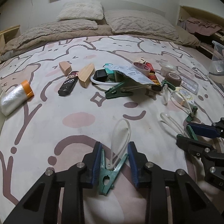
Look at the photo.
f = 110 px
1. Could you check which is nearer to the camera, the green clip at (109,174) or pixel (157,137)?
The green clip at (109,174) and pixel (157,137) differ in depth, and the closer of them is the green clip at (109,174).
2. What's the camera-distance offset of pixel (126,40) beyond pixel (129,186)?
Measured from the camera, pixel (126,40) sits behind pixel (129,186) by 41.1 centimeters.
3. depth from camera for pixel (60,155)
The photo places pixel (60,155) at a depth of 11.1 centimeters.
